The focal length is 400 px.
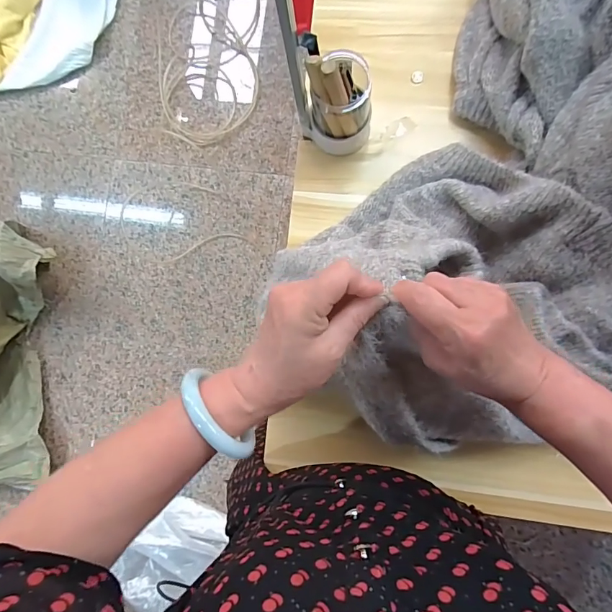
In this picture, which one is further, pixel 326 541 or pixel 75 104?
pixel 75 104

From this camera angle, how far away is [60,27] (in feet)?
4.593

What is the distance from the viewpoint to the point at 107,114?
1.387 m

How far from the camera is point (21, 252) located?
1.177 m

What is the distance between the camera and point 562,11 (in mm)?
430

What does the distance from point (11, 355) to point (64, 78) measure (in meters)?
0.970

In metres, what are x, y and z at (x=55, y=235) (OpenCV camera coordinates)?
(-0.860, -0.241, 1.384)

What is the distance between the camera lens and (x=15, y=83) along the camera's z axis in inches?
56.04

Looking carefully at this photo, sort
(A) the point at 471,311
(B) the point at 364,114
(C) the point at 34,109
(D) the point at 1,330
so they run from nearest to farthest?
(A) the point at 471,311, (B) the point at 364,114, (D) the point at 1,330, (C) the point at 34,109

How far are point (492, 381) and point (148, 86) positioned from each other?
59.80 inches

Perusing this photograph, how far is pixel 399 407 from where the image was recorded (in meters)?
0.387

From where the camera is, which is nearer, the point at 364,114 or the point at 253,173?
the point at 364,114

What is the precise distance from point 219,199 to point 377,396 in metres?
1.119

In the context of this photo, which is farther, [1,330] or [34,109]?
[34,109]

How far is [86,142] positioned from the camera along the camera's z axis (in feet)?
4.556

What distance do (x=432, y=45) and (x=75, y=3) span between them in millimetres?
1451

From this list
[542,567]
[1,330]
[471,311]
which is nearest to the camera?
[471,311]

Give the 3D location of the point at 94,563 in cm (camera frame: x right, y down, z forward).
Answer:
(-13.0, 15.8, 24.8)

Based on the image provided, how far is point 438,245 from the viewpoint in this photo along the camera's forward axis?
42.8cm

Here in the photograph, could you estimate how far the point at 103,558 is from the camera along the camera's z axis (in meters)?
0.253

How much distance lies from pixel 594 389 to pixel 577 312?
0.220 m

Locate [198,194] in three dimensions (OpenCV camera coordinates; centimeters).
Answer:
(-35.8, -37.0, 134.3)

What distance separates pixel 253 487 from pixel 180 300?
922 mm
